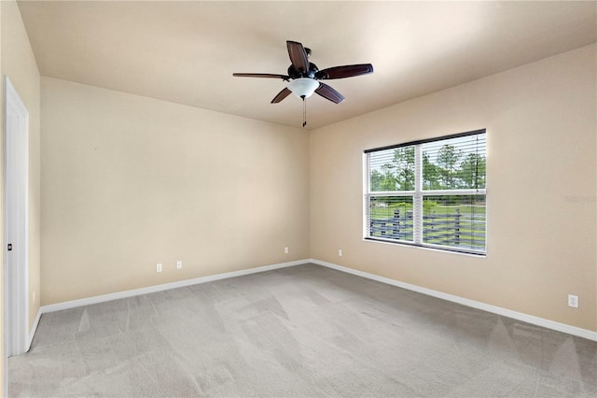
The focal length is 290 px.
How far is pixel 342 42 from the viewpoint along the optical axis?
8.68ft

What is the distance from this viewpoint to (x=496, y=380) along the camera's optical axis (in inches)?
83.7

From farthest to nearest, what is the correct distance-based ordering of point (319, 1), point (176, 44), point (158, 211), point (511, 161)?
point (158, 211) → point (511, 161) → point (176, 44) → point (319, 1)

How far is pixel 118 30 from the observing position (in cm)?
247

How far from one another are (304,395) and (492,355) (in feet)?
5.43

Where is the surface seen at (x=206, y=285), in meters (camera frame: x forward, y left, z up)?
(4.45, 1.40, -1.31)

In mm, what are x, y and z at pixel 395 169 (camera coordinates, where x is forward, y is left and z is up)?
(4590, -1517, 462)

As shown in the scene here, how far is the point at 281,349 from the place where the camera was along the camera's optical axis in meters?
2.59

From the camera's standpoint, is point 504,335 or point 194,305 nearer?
point 504,335

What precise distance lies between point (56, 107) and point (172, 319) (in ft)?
9.32

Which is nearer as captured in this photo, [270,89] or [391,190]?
[270,89]

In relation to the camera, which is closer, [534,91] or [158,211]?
[534,91]

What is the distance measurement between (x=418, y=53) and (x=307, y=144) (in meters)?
3.33

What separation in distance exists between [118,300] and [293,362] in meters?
2.71

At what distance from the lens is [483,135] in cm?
350

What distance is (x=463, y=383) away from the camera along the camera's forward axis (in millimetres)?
2098

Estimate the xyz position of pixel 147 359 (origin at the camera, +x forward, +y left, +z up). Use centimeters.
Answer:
(244, 126, -134)

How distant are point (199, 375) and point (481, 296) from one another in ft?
10.5

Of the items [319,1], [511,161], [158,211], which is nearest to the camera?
[319,1]

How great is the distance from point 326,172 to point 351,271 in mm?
1906

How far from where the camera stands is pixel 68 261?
356 centimetres

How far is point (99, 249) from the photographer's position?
3.76 meters

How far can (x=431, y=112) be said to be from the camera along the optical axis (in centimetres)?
399
